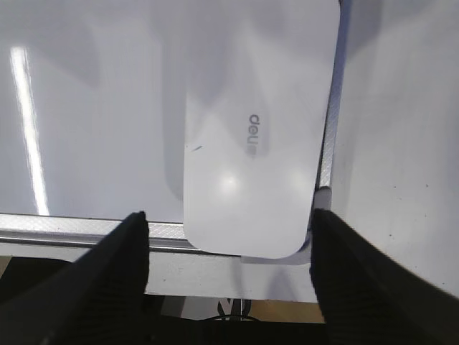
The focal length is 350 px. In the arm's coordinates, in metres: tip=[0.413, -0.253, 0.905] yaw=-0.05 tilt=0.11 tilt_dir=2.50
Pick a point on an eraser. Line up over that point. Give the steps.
Eraser: pixel (258, 137)
Where the gripper would land: (234, 179)
Offset right in the image ≈ 0.010 m
Offset up in the image ≈ 0.022 m
Image right, in the arm's axes = (cos(yaw), sin(yaw)) = (cos(-0.05), sin(-0.05)) = (0.999, -0.050)
Image up, in the arm's axes = (-sin(yaw), cos(yaw)) = (0.050, 0.999)
Move = offset right * image right + offset up * image up = 0.010 * (0.999, -0.050) + 0.022 * (0.050, 0.999) = (0.011, 0.021) m
Target = tip + move = (0.413, -0.253) + (0.011, 0.021) = (0.424, -0.232) m
Distance to move = sqrt(0.011^2 + 0.021^2) = 0.024 m
Already lined up (within 0.02 m)? 0.024 >= 0.02, so no
